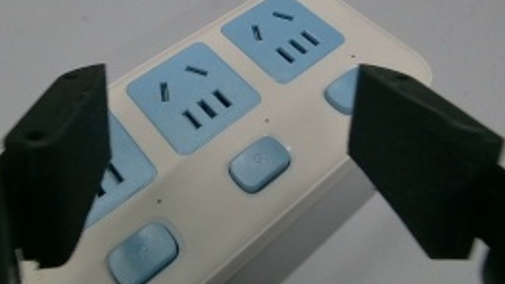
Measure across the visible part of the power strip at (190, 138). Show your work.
Actual size: about 7.1 cm
Edge pixels: (133, 72), (273, 234)
Size in pixels = sqrt((273 - 133)^2 + (234 - 72)^2) = 214 px
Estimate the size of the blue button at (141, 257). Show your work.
Actual size: about 1.7 cm
Edge pixels: (116, 277), (170, 234)
Size in pixels = sqrt((170 - 116)^2 + (277 - 234)^2) = 69 px
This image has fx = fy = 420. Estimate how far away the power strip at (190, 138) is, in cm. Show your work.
Depth = focal length * actual size / size in pixels = 420 * 7.1 / 214 = 13.9 cm
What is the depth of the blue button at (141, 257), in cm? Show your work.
Depth = focal length * actual size / size in pixels = 420 * 1.7 / 69 = 10.3 cm
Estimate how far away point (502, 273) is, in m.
0.06
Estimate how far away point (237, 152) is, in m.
0.13
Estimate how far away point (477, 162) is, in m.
0.07
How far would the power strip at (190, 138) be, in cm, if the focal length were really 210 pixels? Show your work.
Depth = focal length * actual size / size in pixels = 210 * 7.1 / 214 = 7.0 cm
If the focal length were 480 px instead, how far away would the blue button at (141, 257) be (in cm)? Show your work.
Depth = focal length * actual size / size in pixels = 480 * 1.7 / 69 = 11.8 cm
